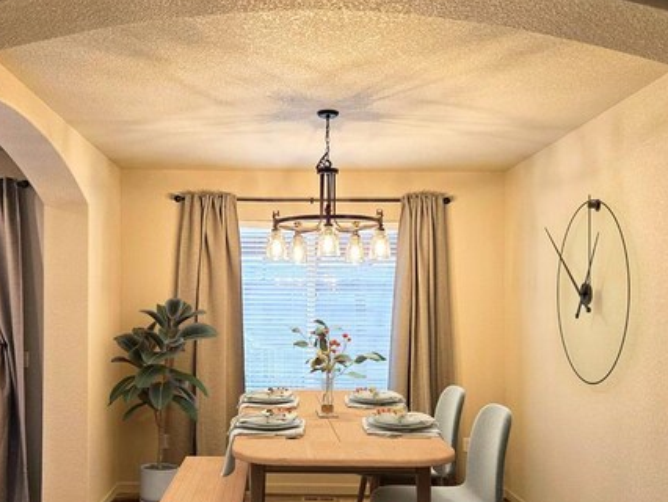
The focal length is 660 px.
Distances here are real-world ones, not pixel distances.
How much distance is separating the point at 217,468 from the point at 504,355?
2463 millimetres

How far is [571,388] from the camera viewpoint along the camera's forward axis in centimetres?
386

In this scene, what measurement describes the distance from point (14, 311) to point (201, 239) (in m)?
1.38

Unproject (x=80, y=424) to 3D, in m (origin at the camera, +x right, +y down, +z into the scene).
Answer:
(-1.61, 1.10, 4.05)

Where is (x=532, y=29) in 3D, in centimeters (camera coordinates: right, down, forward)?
(52, -59, 183)

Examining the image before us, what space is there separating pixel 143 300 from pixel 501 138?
2.82 m

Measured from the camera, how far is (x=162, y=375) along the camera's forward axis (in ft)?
14.8

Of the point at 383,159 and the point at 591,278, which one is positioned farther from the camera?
the point at 383,159

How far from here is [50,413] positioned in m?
4.04

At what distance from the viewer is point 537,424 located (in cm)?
439

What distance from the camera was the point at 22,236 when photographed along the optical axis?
14.4 feet

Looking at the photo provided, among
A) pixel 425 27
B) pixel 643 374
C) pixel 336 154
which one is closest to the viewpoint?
pixel 425 27

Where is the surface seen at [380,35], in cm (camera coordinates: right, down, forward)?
(17, -82, 259)

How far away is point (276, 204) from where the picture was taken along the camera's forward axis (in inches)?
200

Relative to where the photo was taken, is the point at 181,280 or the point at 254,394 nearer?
the point at 254,394

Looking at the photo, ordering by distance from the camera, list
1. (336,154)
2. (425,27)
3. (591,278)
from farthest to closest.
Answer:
(336,154)
(591,278)
(425,27)

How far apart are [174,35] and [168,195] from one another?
258cm

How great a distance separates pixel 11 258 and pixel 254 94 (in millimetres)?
2190

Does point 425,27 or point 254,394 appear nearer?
point 425,27

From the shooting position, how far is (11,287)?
14.1 feet

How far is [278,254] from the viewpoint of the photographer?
3.63 meters

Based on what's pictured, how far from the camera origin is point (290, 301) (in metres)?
5.14

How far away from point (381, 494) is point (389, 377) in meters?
1.91
